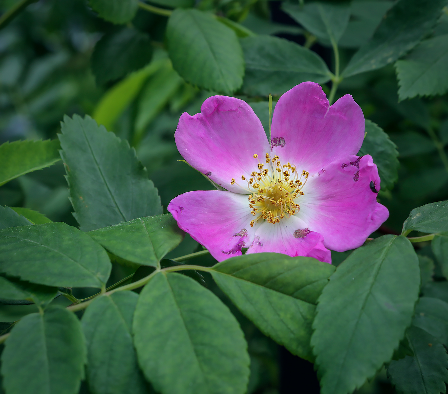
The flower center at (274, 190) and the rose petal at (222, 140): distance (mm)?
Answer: 22
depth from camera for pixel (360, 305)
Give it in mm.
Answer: 114
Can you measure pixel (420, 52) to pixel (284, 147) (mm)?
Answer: 51
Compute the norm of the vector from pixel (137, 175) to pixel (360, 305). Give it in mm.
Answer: 66
